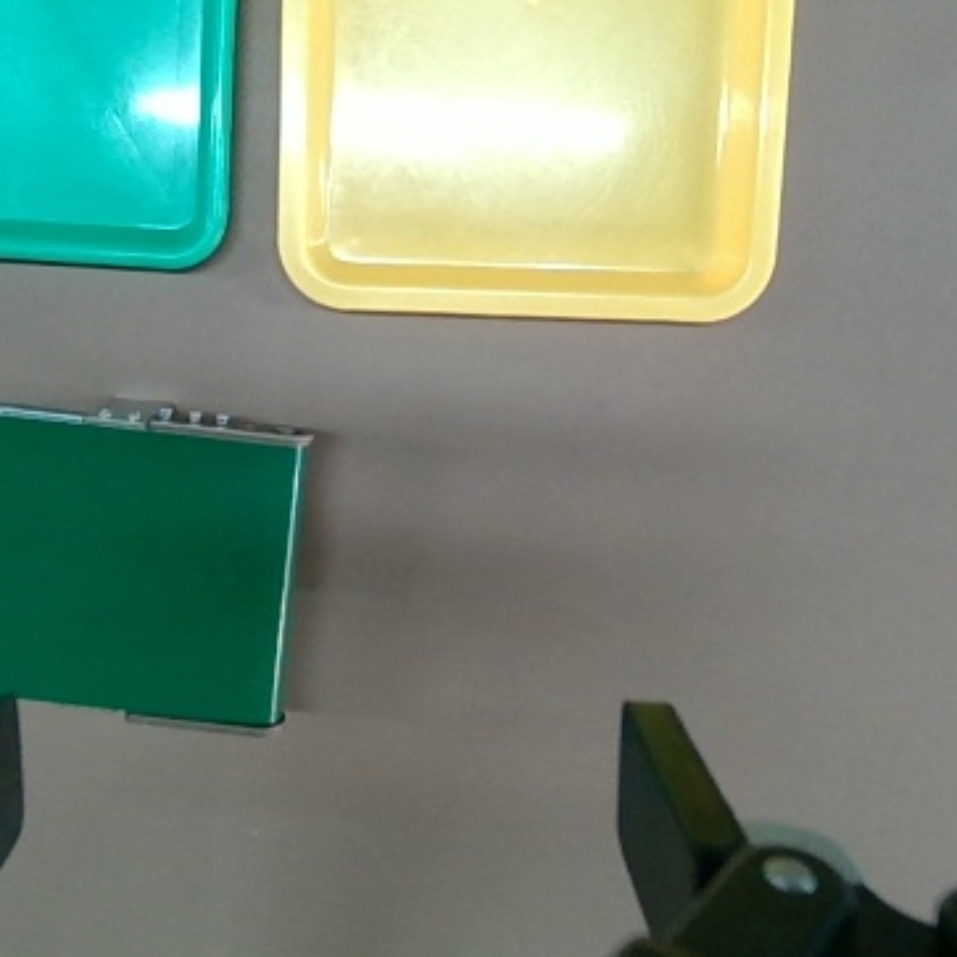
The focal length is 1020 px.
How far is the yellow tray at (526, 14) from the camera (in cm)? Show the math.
Real size ≈ 26.5 cm
Opposite edges: (287, 10), (790, 20)
Size in the image = sqrt((790 - 287)^2 + (20 - 10)^2) = 503 px
Distance from the camera = focal length * real size / size in the image = 1020 * 26.5 / 503 = 53.7 cm
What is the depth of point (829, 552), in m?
0.59
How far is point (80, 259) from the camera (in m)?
0.55
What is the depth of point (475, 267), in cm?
56.8
